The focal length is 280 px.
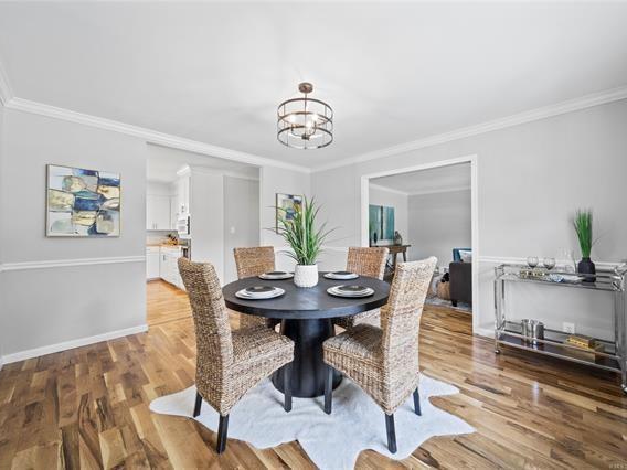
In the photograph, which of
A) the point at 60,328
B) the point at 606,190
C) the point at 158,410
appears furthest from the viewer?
the point at 60,328

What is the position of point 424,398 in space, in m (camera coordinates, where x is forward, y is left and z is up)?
(1.91, -0.78, -1.14)

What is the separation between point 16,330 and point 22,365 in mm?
334

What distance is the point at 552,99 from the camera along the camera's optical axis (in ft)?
8.22

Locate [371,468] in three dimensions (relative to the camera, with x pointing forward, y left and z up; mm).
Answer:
(1368, -289, -1148)

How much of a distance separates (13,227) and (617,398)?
5.08 m

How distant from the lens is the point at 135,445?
159cm

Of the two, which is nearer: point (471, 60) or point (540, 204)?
point (471, 60)

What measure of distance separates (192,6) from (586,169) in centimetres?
338

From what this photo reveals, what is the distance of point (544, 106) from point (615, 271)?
1.64 meters

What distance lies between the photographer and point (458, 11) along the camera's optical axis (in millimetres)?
1546

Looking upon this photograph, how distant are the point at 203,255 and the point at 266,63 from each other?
14.2 feet

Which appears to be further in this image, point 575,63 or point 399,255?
point 399,255

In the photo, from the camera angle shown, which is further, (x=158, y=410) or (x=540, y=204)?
(x=540, y=204)

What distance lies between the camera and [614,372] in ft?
7.35

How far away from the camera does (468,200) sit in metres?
7.48

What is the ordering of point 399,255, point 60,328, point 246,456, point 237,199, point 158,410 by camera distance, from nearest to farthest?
point 246,456 < point 158,410 < point 60,328 < point 237,199 < point 399,255

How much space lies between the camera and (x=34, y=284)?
2.82 meters

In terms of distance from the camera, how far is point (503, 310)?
2.94 m

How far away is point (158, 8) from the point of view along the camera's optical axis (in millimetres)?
1600

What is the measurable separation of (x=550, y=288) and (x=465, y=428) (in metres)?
1.91

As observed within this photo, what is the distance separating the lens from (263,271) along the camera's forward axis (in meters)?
3.07

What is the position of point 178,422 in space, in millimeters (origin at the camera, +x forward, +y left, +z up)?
(1760, 820, -1144)
